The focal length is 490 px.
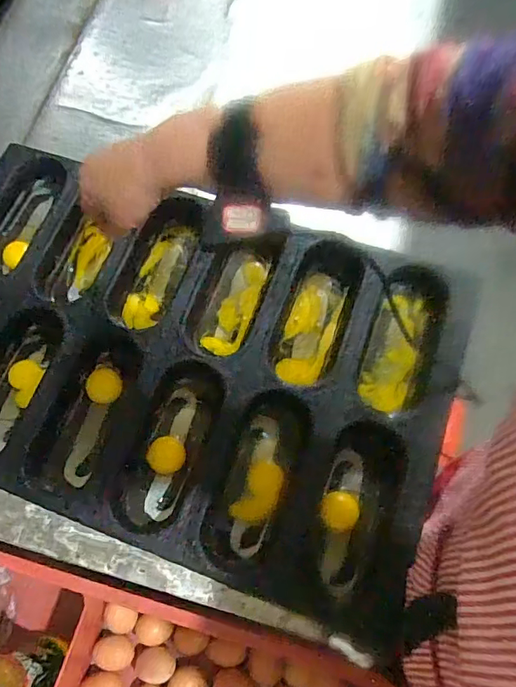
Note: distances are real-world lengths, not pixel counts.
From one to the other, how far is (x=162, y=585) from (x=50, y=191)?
0.515 metres

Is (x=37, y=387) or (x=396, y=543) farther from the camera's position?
(x=37, y=387)

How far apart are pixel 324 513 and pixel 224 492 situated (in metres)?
0.102

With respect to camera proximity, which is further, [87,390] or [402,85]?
[87,390]

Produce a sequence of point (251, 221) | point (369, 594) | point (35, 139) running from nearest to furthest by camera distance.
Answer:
point (251, 221) → point (369, 594) → point (35, 139)

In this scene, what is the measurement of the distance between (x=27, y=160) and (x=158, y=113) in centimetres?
22.0

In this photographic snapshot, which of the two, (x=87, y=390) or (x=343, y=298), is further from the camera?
(x=343, y=298)

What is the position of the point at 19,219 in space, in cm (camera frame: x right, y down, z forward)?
(-31.5, -16.2, 62.5)

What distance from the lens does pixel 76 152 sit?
698 millimetres

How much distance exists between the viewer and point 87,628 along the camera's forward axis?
0.564 m

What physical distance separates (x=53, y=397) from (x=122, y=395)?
7.8 cm

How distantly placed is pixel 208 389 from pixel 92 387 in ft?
0.441

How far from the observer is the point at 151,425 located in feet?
1.675

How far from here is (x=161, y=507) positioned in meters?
0.475

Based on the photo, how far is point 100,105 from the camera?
0.733 meters

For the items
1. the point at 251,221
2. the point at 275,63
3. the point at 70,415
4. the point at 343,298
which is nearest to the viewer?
the point at 251,221

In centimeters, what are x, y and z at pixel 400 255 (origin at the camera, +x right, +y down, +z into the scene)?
(15.9, -9.6, 59.4)

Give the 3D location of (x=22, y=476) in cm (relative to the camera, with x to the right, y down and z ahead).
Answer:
(-24.6, 14.0, 46.9)

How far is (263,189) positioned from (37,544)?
40.5cm

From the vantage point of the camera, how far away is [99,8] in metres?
0.814

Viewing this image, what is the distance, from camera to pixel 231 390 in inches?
20.16

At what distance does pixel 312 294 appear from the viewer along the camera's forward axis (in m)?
0.598

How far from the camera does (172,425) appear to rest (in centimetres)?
51.0
